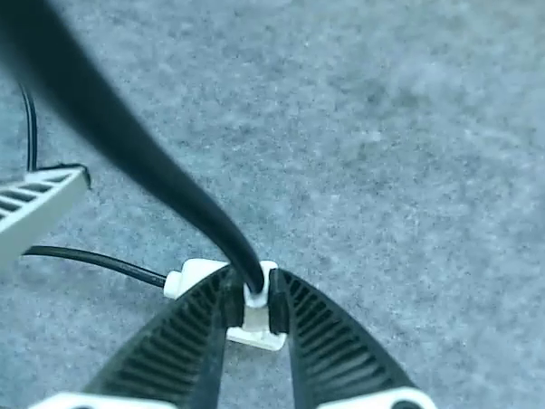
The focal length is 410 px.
<question>Measure the straight-line distance from the spot at x=80, y=318 to the spot at x=255, y=237. (Unit: mm) Just the number.</question>
<answer>97</answer>
<question>Work out whether the spot at x=3, y=318 or the spot at x=408, y=156 is the more distant one.</question>
<answer>spot at x=3, y=318</answer>
<question>Find the depth of the spot at x=80, y=318. (Unit: mm) Just the number.</question>
<answer>204</answer>
